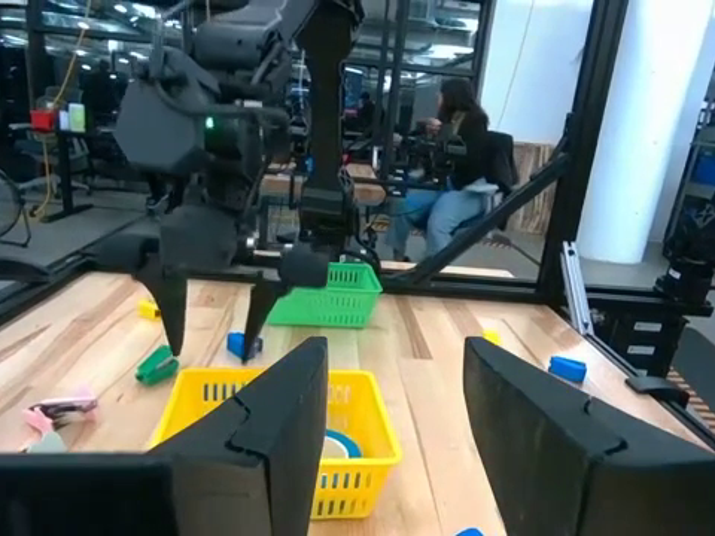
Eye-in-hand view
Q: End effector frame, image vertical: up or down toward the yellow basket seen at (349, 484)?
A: down
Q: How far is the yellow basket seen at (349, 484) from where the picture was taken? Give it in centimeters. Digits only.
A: 30.1
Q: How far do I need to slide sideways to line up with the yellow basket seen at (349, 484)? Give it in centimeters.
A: left: 1.4
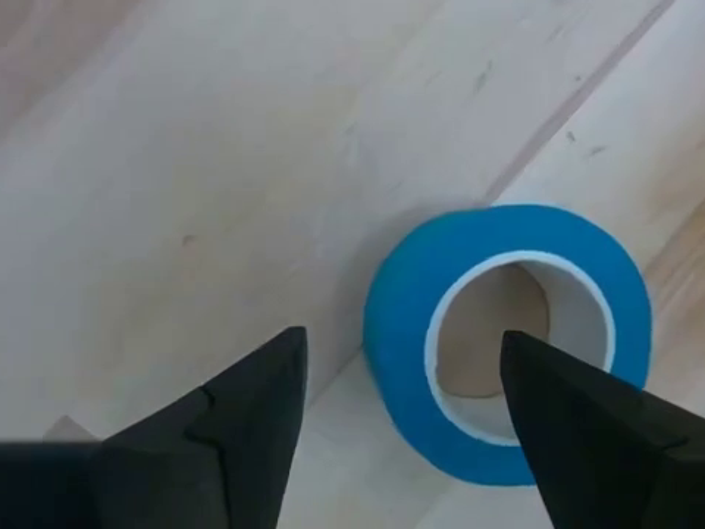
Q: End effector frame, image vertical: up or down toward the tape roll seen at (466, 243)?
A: up
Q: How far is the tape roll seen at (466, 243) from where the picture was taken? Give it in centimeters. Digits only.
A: 9.7
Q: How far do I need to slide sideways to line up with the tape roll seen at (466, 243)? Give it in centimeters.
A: right: 1.1
